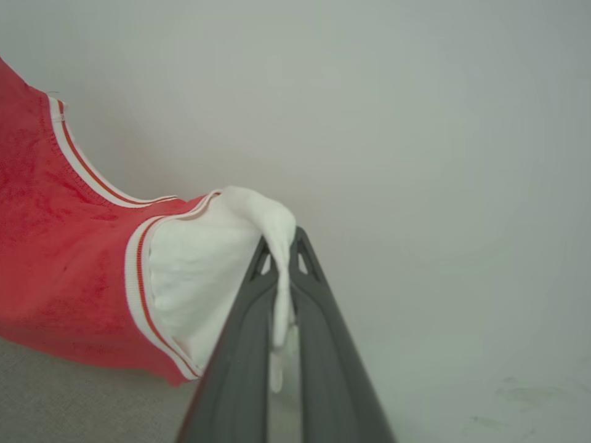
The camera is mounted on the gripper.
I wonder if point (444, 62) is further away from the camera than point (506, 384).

No.

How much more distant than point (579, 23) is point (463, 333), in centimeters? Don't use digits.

Eighteen centimetres.

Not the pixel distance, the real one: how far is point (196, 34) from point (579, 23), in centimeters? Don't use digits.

Thirty centimetres.

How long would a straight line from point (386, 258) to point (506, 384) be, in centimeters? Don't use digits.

Twenty-six centimetres.

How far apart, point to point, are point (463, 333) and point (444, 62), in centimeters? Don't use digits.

Thirty-one centimetres.

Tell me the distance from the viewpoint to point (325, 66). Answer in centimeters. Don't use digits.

Twenty-six centimetres.

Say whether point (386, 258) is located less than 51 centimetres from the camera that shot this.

Yes.

